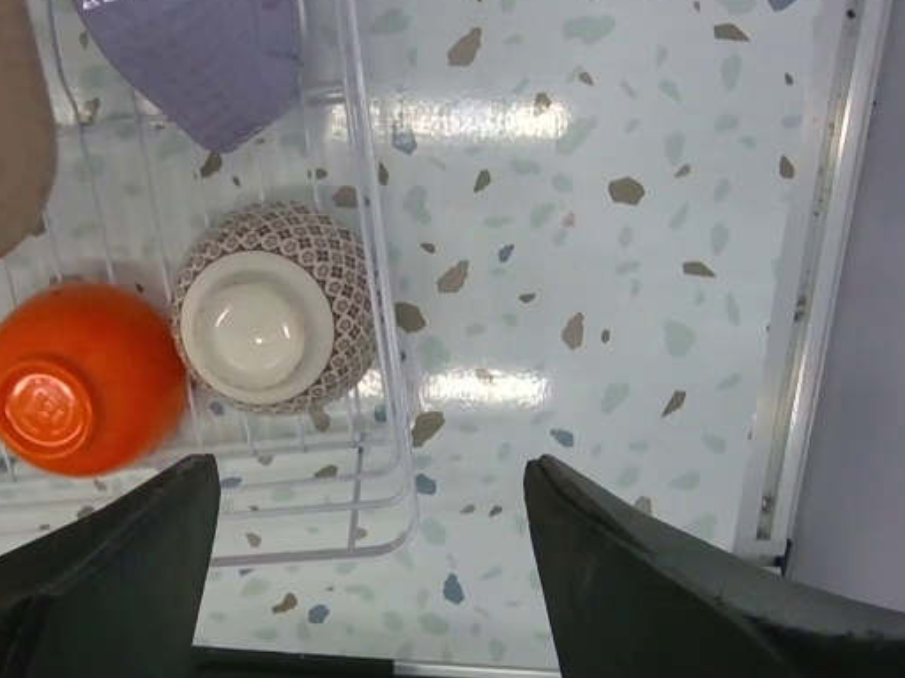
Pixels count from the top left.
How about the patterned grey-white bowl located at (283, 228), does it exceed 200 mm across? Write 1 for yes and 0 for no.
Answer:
0
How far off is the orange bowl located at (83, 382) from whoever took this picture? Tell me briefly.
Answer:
337 mm, roughly.
